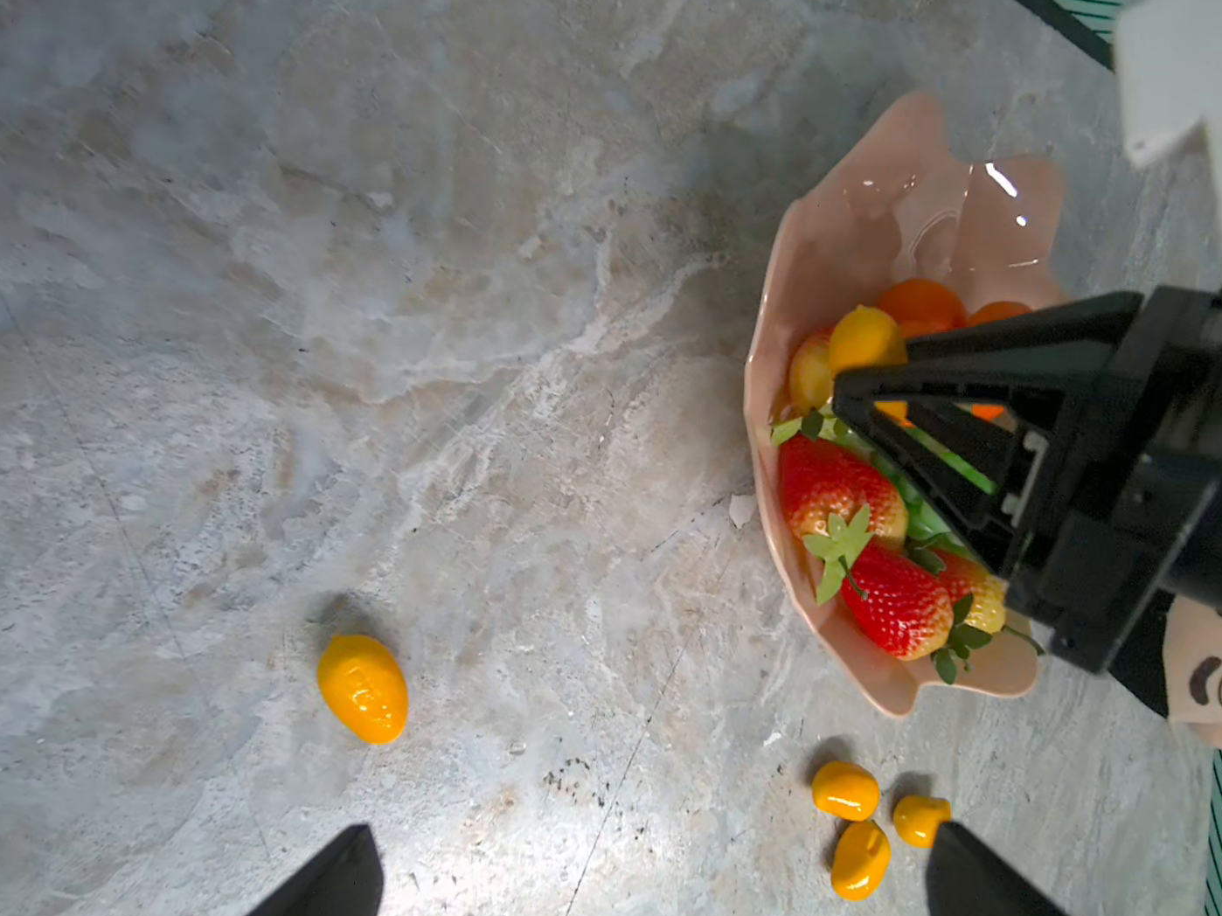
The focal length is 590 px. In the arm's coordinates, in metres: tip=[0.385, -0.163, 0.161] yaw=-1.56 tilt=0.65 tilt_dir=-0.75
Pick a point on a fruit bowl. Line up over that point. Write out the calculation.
Fruit bowl: pixel (909, 211)
Where the gripper would land: (473, 648)
Error right in the picture ~ 0.195 m
Error up in the picture ~ 0.183 m
Picture right, in the arm's axes = (cos(yaw), sin(yaw)) = (cos(-1.56), sin(-1.56)) = (0.011, -1.000)
Picture up, in the arm's axes = (-sin(yaw), cos(yaw)) = (1.000, 0.011)
Move = error right * picture right + error up * picture up = 0.195 * (0.011, -1.000) + 0.183 * (1.000, 0.011) = (0.185, -0.193) m
Target = tip + move = (0.385, -0.163) + (0.185, -0.193) = (0.570, -0.356) m
Distance to move = sqrt(0.185**2 + (-0.193)**2) = 0.267 m
Lined up already (within 0.02 m)? 0.267 >= 0.02, so no
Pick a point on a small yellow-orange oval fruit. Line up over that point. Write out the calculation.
Small yellow-orange oval fruit: pixel (863, 845)
Where the gripper would land: (473, 648)
Error right in the picture ~ 0.198 m
Error up in the picture ~ -0.117 m
Picture right, in the arm's axes = (cos(yaw), sin(yaw)) = (cos(-1.56), sin(-1.56)) = (0.011, -1.000)
Picture up, in the arm's axes = (-sin(yaw), cos(yaw)) = (1.000, 0.011)
Move = error right * picture right + error up * picture up = 0.198 * (0.011, -1.000) + (-0.117) * (1.000, 0.011) = (-0.115, -0.199) m
Target = tip + move = (0.385, -0.163) + (-0.115, -0.199) = (0.270, -0.362) m
Distance to move = sqrt((-0.115)**2 + (-0.199)**2) = 0.230 m
Lined up already (within 0.02 m)? 0.230 >= 0.02, so no
